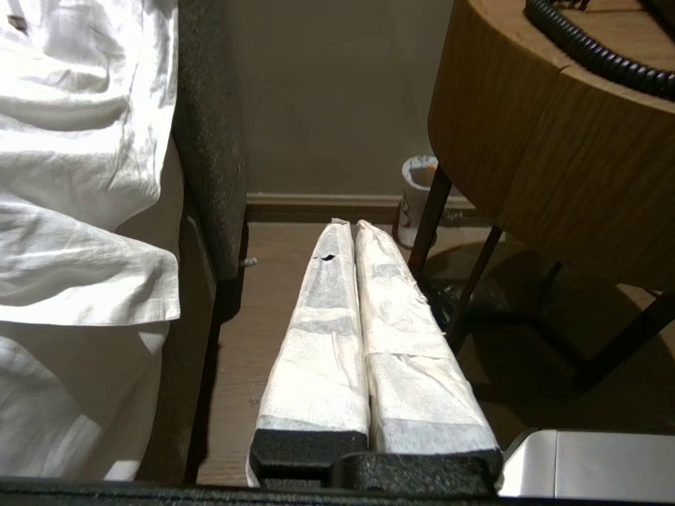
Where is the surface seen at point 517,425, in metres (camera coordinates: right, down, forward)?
(0.305, 0.295, 0.782)

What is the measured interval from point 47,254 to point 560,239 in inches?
15.27

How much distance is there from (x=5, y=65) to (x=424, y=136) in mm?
737

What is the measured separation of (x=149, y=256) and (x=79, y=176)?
66 mm

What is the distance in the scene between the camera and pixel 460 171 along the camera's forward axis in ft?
1.50

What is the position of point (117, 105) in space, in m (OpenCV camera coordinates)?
(-0.175, -0.117, 0.347)

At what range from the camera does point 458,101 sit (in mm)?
429

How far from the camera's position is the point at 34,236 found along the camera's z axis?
23.6 centimetres

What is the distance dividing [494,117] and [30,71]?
34.5 cm

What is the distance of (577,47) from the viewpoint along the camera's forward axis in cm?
32.8

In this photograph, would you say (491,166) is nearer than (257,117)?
Yes

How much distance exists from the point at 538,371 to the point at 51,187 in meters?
0.83

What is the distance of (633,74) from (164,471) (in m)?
0.56

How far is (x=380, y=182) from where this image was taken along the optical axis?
98.9 cm

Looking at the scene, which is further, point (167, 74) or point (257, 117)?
point (257, 117)

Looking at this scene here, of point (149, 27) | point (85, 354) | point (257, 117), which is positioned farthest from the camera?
point (257, 117)

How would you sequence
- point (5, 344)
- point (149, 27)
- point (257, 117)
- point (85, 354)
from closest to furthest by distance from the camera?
point (5, 344) → point (85, 354) → point (149, 27) → point (257, 117)

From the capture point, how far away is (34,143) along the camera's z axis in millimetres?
251

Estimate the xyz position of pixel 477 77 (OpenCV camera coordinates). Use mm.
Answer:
(117, -149, 392)

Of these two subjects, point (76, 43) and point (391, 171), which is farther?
point (391, 171)

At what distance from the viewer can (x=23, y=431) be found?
0.832 ft

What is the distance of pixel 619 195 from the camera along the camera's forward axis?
34.5 cm

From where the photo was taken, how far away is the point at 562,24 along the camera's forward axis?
1.125 ft
